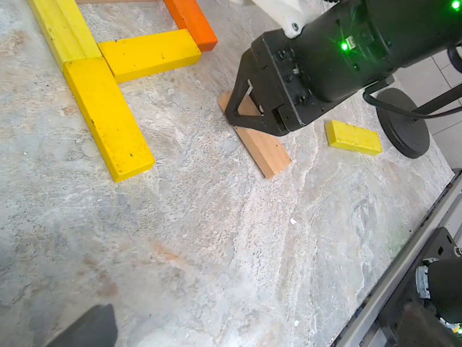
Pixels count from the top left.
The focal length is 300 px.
> By how much, and which way, is the orange block @ (189, 16) off to the side of the gripper?
Left 6.8 cm
> Please report the distance between the lens and the orange block @ (189, 16).
30.6 cm
> would 10 cm of forward travel leave the gripper short of the yellow bar @ (353, 138)
Return a boolean.
True
> Quick one: depth of the yellow building block @ (60, 20)?
23.2 cm
> Before grasping the yellow building block @ (60, 20), what lateral and vertical alignment move is needed?
Left 15.0 cm / up 6.2 cm
> How far do I shift left or right to line up with the yellow bar @ (353, 138)?
Right 12.5 cm
